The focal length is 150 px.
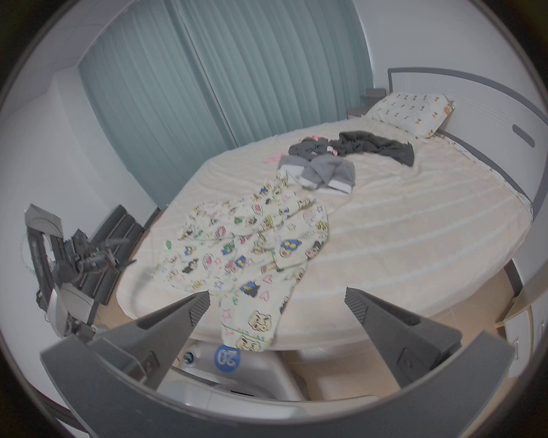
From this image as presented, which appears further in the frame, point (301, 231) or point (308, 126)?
point (308, 126)

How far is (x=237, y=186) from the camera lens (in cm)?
73.2

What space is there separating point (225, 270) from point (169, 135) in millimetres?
1926

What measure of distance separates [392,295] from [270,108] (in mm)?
1715

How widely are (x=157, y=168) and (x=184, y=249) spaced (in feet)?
6.41

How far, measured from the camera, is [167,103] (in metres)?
1.15

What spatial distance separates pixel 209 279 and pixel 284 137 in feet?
3.96

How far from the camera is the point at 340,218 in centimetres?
38.8

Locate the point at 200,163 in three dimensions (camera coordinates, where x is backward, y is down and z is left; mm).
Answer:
(-1704, -712, 936)

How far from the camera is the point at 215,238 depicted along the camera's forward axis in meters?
0.49

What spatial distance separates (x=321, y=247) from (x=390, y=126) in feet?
3.54

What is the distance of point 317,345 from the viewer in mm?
233

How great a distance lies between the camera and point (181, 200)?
0.87 metres

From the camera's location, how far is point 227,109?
1.29m

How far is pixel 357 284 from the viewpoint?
0.26m

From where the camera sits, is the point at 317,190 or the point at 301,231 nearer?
the point at 301,231

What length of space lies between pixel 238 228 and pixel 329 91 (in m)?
1.69

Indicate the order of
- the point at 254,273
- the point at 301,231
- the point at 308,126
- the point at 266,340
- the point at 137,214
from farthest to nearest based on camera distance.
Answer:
the point at 137,214
the point at 308,126
the point at 301,231
the point at 254,273
the point at 266,340

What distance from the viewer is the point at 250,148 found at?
47.61 inches

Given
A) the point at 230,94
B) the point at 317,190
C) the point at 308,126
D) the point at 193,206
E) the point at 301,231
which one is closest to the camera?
the point at 301,231

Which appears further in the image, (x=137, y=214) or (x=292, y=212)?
(x=137, y=214)

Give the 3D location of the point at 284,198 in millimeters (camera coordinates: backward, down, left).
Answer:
(-489, -69, -34)

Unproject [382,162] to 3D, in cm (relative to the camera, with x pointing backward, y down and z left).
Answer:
(-50.3, -23.3, -44.9)
